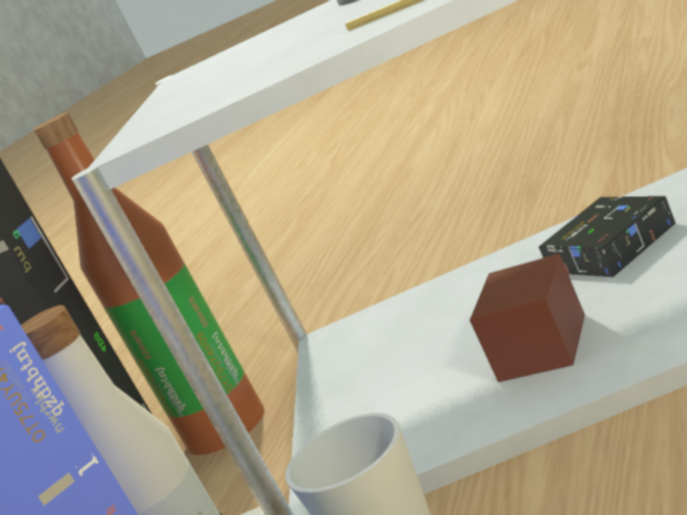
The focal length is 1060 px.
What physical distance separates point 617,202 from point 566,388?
23.4cm

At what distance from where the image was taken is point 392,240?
1.183 m

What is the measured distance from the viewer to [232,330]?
1150 millimetres

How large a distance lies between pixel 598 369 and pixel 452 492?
12.9 centimetres

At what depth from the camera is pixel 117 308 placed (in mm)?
855

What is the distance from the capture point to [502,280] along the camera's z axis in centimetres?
76.8

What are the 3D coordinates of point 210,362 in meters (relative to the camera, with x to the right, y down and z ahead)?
(-0.110, 0.087, 0.878)

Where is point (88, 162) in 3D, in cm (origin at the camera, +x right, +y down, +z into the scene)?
(-20.2, -7.5, 84.1)

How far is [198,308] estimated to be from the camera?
87.7cm

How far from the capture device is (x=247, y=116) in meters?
0.610

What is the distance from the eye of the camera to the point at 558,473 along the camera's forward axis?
0.648 m

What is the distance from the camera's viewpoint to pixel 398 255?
1.129m

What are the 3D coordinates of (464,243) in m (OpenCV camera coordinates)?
(0.123, -0.014, 1.074)

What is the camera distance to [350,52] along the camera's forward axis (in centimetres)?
59.9

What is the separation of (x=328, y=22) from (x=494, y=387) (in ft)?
0.937

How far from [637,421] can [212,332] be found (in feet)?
1.220

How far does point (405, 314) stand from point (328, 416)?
15.1cm

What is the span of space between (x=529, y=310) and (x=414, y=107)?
1055 millimetres
